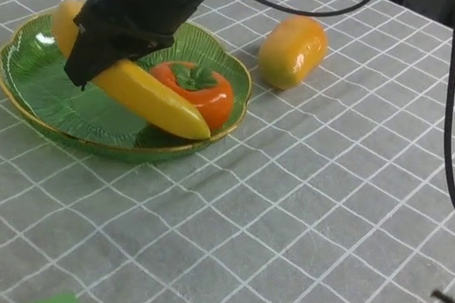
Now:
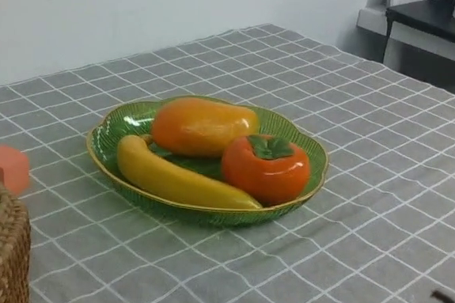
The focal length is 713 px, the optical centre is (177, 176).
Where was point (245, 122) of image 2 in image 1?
hidden
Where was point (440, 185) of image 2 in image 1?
[360, 103]
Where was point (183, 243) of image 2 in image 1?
[101, 180]
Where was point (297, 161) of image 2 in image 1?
[221, 92]
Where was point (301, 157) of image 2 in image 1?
[225, 88]
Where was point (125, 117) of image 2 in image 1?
[37, 34]
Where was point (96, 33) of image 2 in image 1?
out of view
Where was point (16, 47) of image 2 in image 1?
out of view
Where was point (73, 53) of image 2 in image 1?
out of view
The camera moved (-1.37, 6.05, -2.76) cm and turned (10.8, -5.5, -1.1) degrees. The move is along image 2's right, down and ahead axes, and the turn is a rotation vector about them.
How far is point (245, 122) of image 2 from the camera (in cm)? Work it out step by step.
In image 1: hidden, so can't triangulate
Estimated depth: about 73.4 cm
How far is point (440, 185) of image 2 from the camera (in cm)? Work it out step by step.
In image 1: (360, 103)
Lens distortion: small
Corrected for the turn = (360, 103) rotated by (-10.8, 5.5, 1.1) degrees = (435, 242)
Shift in y = 242 - 185 = 57 px
Pixels from centre = 242 - 176 = 66 px
Depth = (focal length * move down - pixels from centre * move ahead) / shift = (713 * 6.05 - 66 * (-2.76)) / 57 = (4313.65 - (-182.16)) / 57 = 4495.81 / 57 = 78.9 cm
